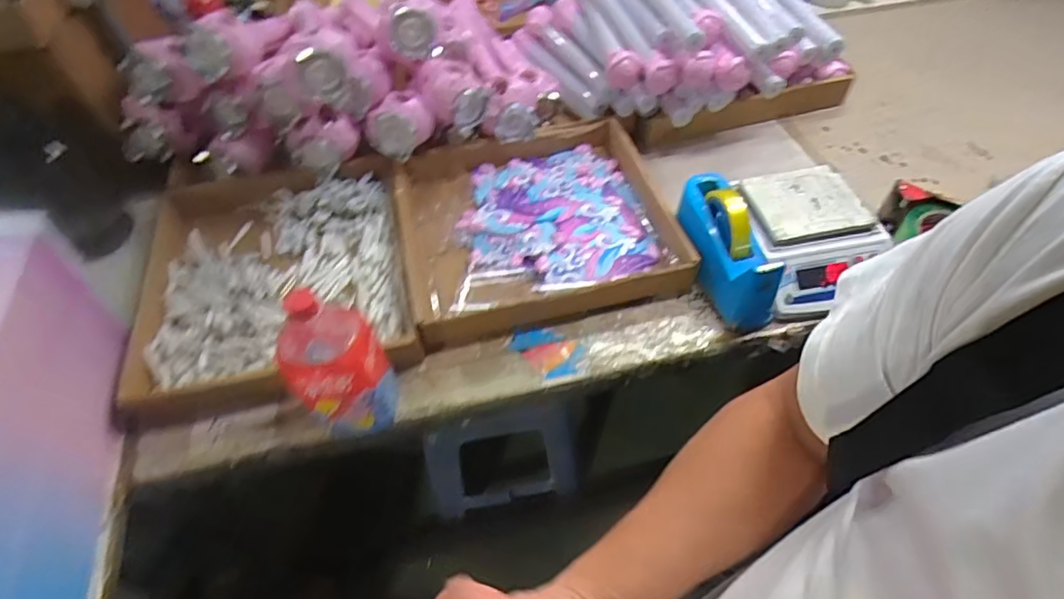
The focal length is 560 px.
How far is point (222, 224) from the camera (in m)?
0.76
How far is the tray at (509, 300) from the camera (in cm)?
83.4
